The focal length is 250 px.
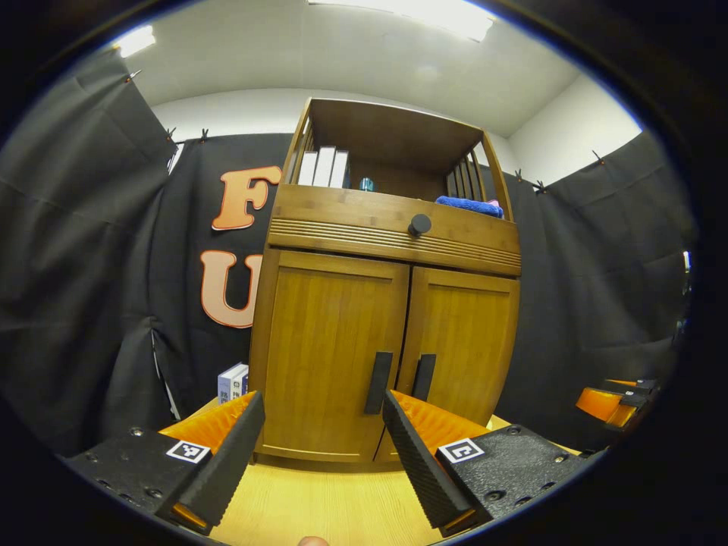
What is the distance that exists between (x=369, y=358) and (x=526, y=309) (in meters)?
0.97

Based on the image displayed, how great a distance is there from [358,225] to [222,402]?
608 millimetres

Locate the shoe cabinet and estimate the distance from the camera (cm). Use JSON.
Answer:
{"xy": [384, 302], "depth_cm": 45.3}

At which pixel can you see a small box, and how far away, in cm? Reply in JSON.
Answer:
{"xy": [233, 381], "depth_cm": 48.6}

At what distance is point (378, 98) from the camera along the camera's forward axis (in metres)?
1.21

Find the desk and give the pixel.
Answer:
(327,504)

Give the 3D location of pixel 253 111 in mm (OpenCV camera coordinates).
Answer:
(-552, -1028, 948)

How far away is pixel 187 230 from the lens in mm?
812

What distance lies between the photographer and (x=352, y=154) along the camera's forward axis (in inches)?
33.36

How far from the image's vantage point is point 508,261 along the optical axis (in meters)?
0.49

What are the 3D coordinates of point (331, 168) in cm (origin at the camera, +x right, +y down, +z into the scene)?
(-7.5, -30.3, 56.4)

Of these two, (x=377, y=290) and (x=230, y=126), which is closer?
(x=377, y=290)

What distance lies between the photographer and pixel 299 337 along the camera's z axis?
0.42m

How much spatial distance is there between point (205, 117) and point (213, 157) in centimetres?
43.3

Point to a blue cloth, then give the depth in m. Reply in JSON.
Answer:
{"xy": [468, 205], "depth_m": 0.535}

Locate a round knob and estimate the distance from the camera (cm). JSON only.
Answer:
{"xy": [420, 225], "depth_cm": 43.8}

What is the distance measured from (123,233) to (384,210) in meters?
0.92

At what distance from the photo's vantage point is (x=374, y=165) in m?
0.89

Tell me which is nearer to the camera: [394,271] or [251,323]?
[394,271]

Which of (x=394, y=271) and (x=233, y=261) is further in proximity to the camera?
(x=233, y=261)

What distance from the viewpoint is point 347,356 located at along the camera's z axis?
0.43 m

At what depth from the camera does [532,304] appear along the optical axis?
99.7 cm
